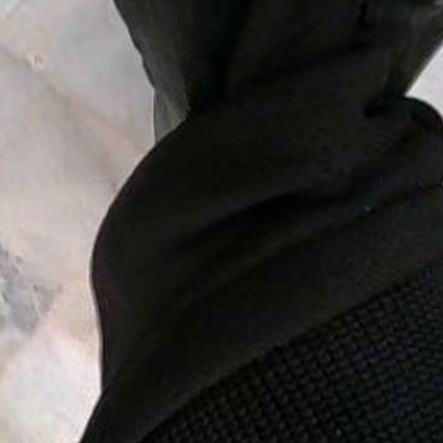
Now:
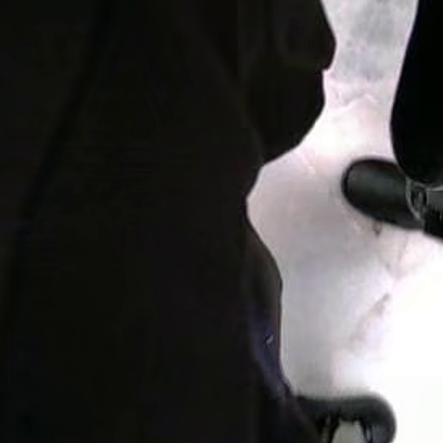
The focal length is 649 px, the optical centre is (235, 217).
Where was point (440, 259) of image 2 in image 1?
hidden
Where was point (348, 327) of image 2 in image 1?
hidden
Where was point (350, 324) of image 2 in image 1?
hidden
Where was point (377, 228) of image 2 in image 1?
hidden
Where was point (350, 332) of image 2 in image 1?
hidden
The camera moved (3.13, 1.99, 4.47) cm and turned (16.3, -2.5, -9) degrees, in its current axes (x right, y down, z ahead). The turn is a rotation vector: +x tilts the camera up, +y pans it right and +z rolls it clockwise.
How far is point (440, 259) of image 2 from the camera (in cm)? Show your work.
Match in image 1: hidden, so can't triangulate
Depth ≈ 69.3 cm
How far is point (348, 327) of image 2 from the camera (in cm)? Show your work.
Match in image 1: hidden, so can't triangulate
Depth ≈ 68.5 cm
